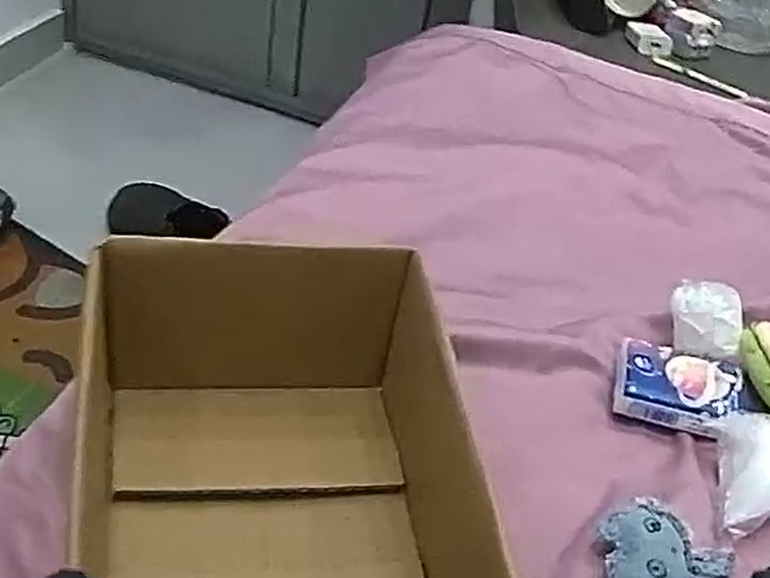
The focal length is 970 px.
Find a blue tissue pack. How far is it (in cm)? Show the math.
Position in the image: (667, 388)
Opposite edges: (615, 375), (743, 406)
Size in pixels = sqrt((743 - 615)^2 + (406 - 375)^2) = 132 px
Real size: about 7.5 cm
Depth = focal length * real size / size in pixels = 970 * 7.5 / 132 = 55.1 cm
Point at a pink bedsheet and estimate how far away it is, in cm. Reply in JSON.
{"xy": [559, 188], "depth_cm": 67.9}
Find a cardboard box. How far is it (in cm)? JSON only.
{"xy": [285, 517], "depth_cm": 45.5}
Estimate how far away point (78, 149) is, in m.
1.489
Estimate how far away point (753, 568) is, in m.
0.466
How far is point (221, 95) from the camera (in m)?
1.663
